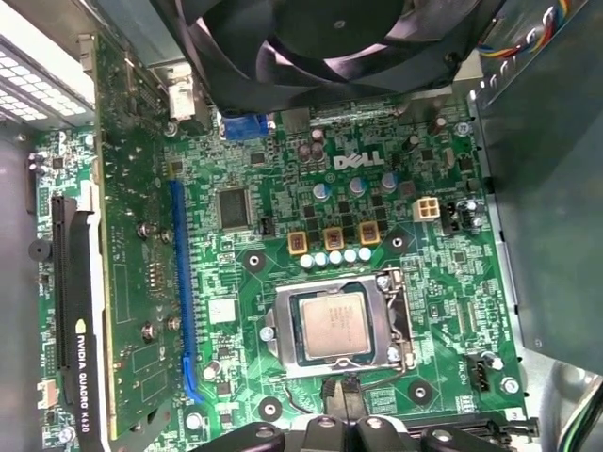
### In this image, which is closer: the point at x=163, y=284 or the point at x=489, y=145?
The point at x=163, y=284

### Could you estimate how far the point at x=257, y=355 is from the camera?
18.9 centimeters

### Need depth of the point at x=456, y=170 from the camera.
19.7 centimeters

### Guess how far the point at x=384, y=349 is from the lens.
18.4 centimeters

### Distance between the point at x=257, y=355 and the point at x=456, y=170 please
14.2 centimeters

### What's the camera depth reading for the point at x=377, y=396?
18.5 centimeters

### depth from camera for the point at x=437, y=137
20.0 centimeters

